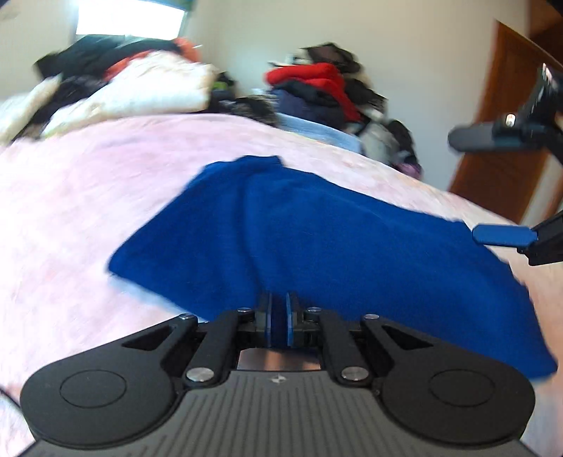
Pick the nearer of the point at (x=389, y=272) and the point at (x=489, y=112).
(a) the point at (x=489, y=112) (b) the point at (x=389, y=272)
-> (b)
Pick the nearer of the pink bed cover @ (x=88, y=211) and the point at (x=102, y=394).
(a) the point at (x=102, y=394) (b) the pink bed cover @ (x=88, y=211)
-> (a)
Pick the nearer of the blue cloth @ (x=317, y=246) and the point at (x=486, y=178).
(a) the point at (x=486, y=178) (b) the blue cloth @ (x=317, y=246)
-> (b)
